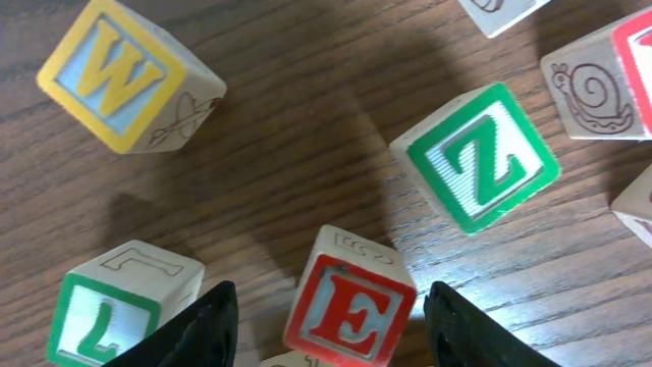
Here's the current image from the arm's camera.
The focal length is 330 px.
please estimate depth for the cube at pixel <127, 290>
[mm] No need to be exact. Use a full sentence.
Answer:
The cube at pixel <127, 290> has a depth from the camera of 92 mm.
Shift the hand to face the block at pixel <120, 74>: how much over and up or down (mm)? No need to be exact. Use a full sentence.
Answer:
The horizontal and vertical correction to target the block at pixel <120, 74> is 52 mm left and 60 mm up.
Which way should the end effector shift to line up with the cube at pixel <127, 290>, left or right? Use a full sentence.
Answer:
Relative to the gripper, the cube at pixel <127, 290> is on the left.
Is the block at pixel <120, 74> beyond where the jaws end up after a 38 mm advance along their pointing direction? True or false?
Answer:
False
